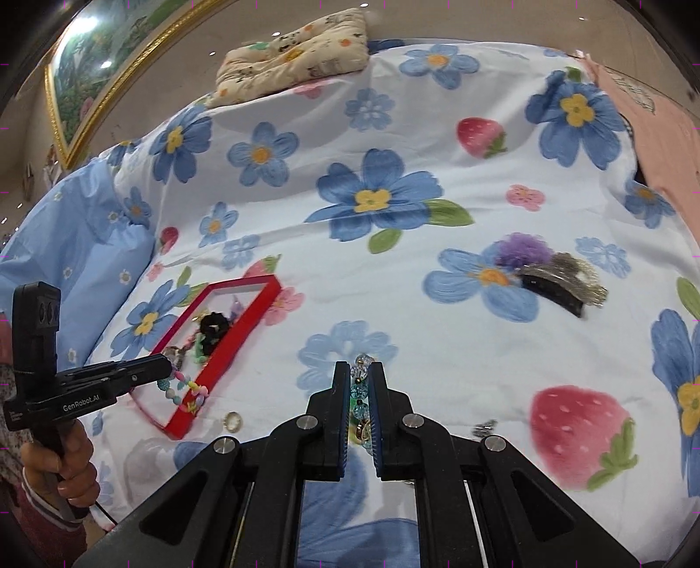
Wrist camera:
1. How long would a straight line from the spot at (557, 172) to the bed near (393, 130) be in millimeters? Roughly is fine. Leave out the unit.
365
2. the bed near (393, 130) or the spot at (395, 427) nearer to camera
spot at (395, 427)
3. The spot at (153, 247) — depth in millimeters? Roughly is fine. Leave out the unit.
735
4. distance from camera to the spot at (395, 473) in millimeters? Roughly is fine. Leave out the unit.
62
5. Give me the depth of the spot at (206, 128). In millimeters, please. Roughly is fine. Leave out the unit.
509
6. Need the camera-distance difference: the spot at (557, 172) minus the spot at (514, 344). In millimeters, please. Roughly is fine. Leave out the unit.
161
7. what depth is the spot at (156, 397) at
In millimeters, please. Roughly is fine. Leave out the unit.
322
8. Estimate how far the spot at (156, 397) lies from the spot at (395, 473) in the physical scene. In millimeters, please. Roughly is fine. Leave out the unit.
431
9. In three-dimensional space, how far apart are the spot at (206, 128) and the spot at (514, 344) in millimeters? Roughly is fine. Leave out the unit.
775
